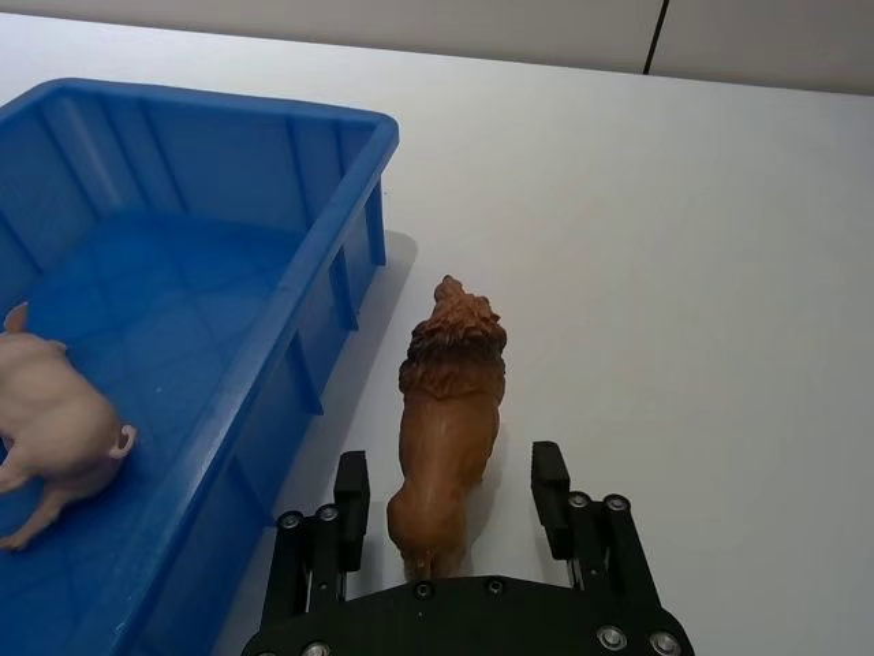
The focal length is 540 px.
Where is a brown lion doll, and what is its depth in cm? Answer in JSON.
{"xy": [447, 412], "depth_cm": 16.1}
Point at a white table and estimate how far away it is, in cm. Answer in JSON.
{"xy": [683, 274], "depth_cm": 29.1}
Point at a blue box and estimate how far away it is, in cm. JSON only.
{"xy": [206, 103], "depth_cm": 25.9}
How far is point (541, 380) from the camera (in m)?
0.245
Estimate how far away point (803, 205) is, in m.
0.329
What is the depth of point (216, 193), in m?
0.296
